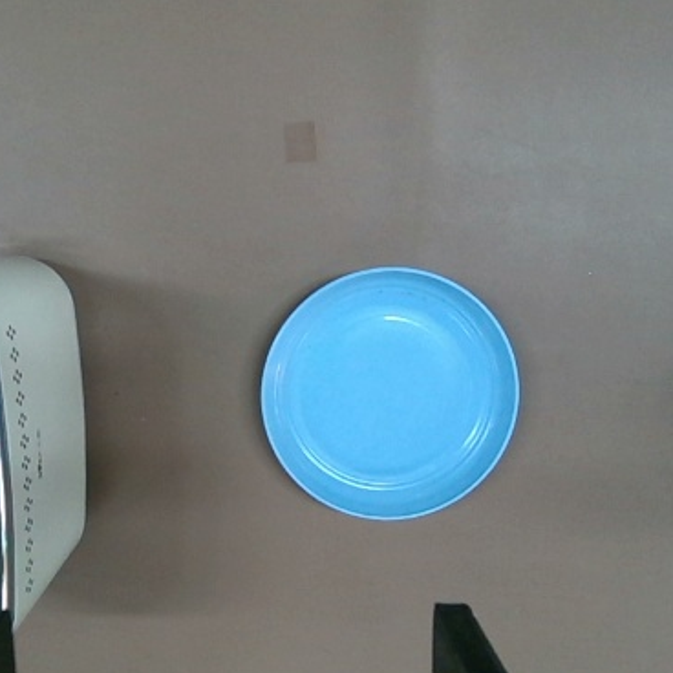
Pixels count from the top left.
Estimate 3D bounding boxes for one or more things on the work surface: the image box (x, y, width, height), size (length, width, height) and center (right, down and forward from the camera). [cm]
blue plate: [262, 267, 257, 252], [19.4, 19.2, 1.9], [4.1, 4.6, 56.3] cm

